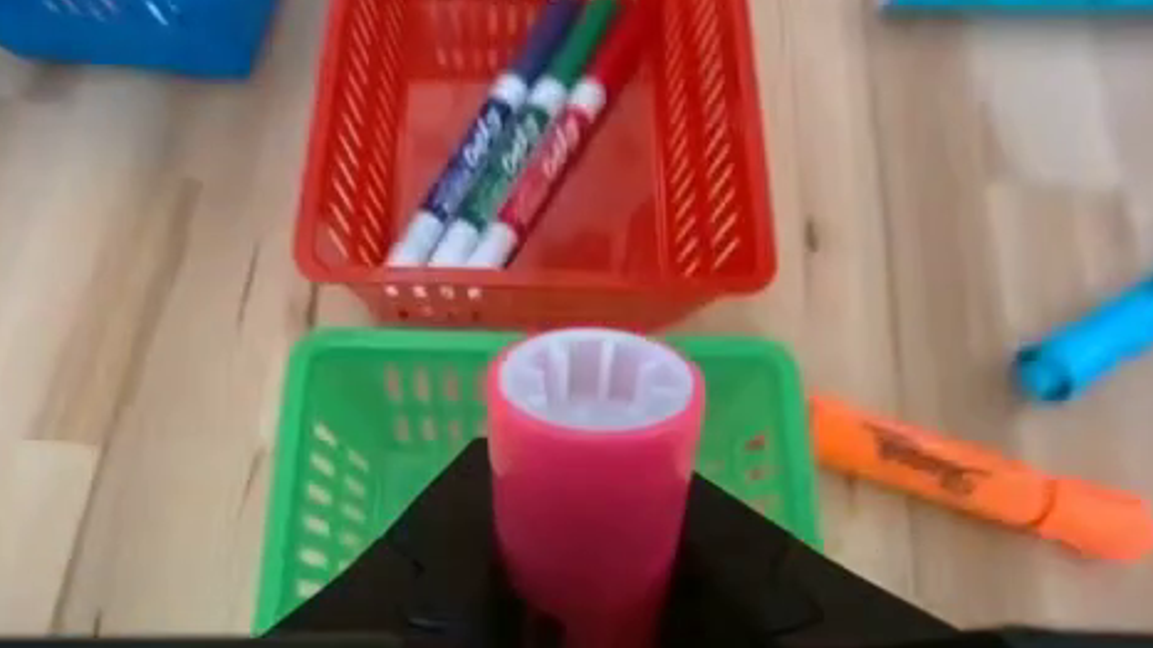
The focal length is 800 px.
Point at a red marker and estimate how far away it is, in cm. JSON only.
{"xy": [612, 70], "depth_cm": 26.5}
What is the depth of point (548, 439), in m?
0.066
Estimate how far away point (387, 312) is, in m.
0.218
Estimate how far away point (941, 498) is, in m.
0.211
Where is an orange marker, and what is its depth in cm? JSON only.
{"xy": [879, 451], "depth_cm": 21.1}
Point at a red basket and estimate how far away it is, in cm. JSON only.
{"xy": [649, 243], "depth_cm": 25.1}
